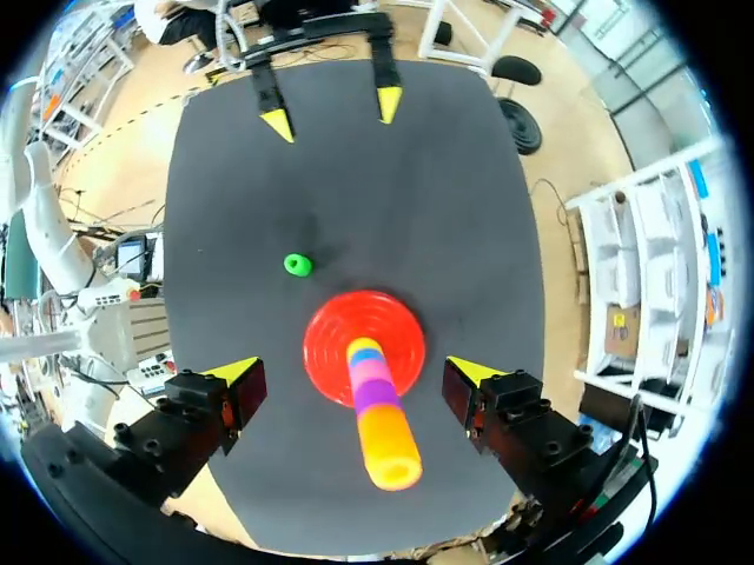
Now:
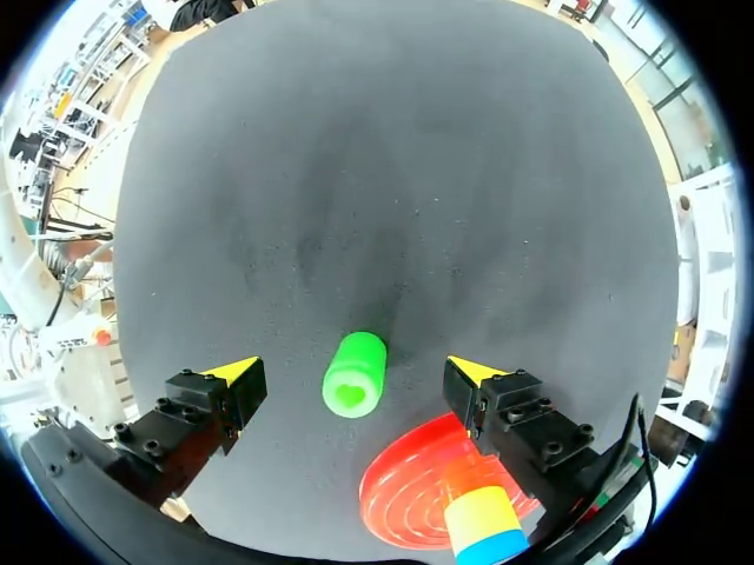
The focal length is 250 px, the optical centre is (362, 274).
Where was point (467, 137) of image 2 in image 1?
[349, 179]
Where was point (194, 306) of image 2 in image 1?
[229, 254]
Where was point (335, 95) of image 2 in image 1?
[295, 161]
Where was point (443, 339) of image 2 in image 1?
[334, 260]
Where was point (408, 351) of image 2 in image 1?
[320, 265]
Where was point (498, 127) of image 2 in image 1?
[365, 172]
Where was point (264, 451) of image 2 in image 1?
[257, 326]
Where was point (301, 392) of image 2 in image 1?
[278, 286]
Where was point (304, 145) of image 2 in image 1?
[282, 185]
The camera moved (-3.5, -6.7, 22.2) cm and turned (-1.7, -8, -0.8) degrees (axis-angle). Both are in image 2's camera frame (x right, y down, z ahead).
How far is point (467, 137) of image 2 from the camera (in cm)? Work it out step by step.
Same point in image 1: (349, 179)
Lens distortion: too large to triangulate
Estimated depth ≈ 13.0 cm
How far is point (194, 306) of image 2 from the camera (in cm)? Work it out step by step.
Same point in image 1: (229, 254)
Lens distortion: too large to triangulate
Estimated depth ≈ 14.9 cm
